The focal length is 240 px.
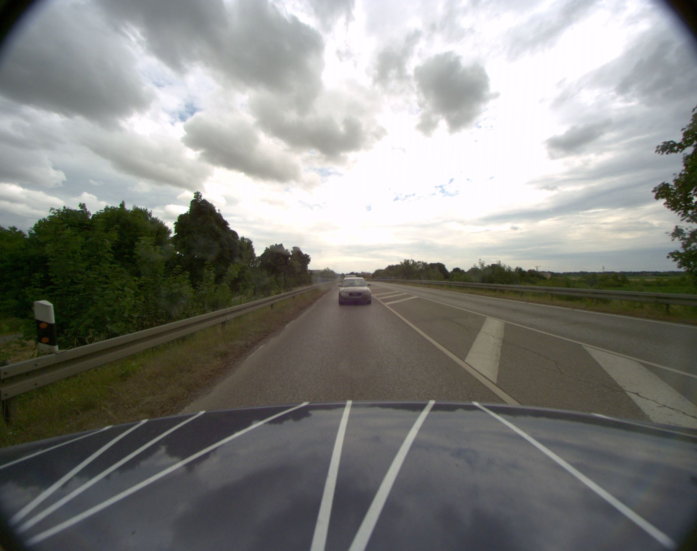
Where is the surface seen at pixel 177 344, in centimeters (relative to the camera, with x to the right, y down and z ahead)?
(-314, 121, 447)

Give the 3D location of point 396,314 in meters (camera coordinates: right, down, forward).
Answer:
(1.89, 1.48, 9.89)

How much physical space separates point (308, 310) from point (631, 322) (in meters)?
11.4

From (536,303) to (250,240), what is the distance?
3425 centimetres

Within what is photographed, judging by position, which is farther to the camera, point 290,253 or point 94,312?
point 290,253

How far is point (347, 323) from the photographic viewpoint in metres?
8.61

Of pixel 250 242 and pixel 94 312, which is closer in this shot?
pixel 94 312

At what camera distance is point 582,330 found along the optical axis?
6563 mm

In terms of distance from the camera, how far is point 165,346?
13.8 ft

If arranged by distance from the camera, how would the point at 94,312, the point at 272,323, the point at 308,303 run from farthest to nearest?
the point at 308,303 → the point at 272,323 → the point at 94,312

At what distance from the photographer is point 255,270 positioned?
34.7m

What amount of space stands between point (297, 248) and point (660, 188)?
44429 mm

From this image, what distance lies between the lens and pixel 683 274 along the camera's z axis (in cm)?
902

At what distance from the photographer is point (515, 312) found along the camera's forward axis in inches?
382

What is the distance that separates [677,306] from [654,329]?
4.75 ft

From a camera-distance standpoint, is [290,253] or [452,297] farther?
[290,253]

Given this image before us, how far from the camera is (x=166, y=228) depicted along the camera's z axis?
22114 mm

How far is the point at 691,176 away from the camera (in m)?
7.17

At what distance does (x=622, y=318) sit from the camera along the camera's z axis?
7.85m

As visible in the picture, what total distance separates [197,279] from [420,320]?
14.1 meters

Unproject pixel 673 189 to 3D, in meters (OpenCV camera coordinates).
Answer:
(9.84, -2.68, 7.43)

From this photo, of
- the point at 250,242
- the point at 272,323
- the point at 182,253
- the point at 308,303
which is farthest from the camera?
the point at 250,242

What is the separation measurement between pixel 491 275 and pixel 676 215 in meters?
12.4
